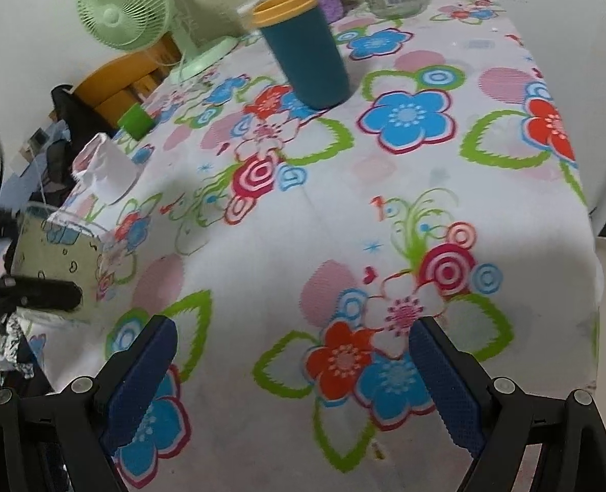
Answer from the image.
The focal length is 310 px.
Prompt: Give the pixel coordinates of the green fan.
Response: 126,5

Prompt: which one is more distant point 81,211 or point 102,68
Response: Looks like point 102,68.

